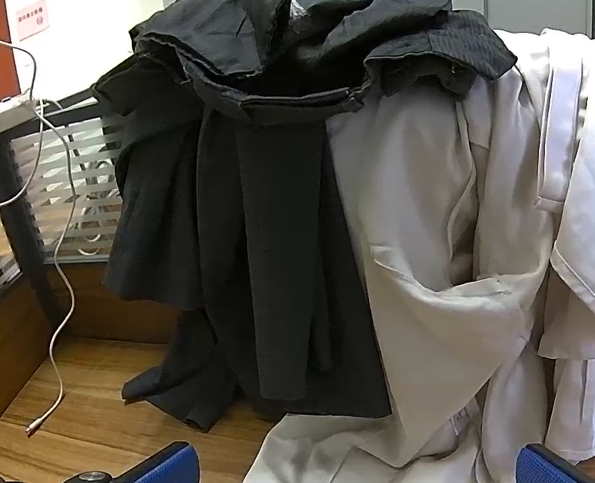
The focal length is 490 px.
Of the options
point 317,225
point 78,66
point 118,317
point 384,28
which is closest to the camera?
point 384,28

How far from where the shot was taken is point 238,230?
0.443 metres

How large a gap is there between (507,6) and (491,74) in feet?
5.546

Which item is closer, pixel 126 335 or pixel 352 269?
pixel 352 269

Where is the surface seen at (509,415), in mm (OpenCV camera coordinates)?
(197, 159, 413)

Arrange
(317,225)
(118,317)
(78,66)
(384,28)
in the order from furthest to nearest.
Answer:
(78,66) > (118,317) > (317,225) > (384,28)

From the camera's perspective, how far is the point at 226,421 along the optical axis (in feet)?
1.707

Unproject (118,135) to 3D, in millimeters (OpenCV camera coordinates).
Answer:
(-210, -130, 550)

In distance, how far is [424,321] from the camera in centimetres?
36.8

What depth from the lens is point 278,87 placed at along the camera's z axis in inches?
14.22

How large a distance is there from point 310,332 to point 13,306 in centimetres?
46.9

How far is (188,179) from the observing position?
457 mm

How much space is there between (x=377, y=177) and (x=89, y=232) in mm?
431

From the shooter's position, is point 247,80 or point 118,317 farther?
point 118,317

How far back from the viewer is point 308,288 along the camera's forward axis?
1.343ft

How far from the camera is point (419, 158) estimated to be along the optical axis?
366 mm

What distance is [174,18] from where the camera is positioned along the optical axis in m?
0.400

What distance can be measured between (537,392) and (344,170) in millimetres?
274

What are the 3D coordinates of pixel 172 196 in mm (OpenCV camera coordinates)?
(-119, -45, 463)

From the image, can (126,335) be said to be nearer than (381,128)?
No

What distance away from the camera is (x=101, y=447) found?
503 millimetres

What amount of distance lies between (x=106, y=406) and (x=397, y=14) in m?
0.534

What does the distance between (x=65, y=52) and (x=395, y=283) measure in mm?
3473
